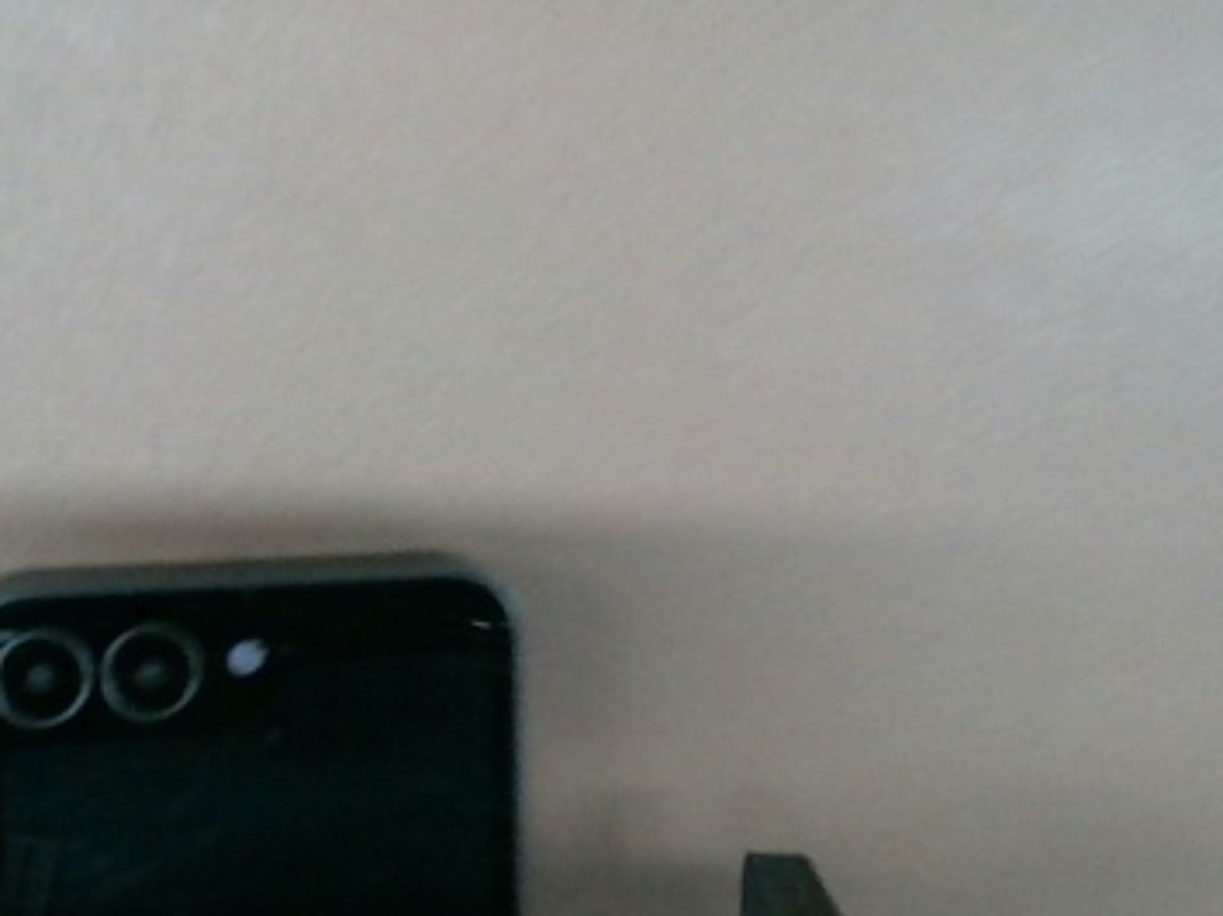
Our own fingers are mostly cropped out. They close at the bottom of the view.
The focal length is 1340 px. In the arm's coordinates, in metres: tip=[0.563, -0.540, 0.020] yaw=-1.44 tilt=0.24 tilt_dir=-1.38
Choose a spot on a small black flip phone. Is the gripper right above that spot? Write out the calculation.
Small black flip phone: at (247, 883)
Where the gripper would land: (348, 884)
Error right in the picture ≈ -0.014 m
Error up in the picture ≈ 0.008 m
Picture right, in the arm's axes = (cos(yaw), sin(yaw)) = (cos(-1.44), sin(-1.44)) = (0.130, -0.991)
Picture up, in the arm's axes = (-sin(yaw), cos(yaw)) = (0.991, 0.130)
Move = error right · picture right + error up · picture up = -0.014 · (0.130, -0.991) + 0.008 · (0.991, 0.130) = (0.006, 0.015) m
Goal = tip + move = (0.563, -0.540) + (0.006, 0.015) = (0.569, -0.525) m
Length of the move = √(0.006² + 0.015²) = 0.016 m
Lined up (within 0.02 m)? 0.016 < 0.02, so yes
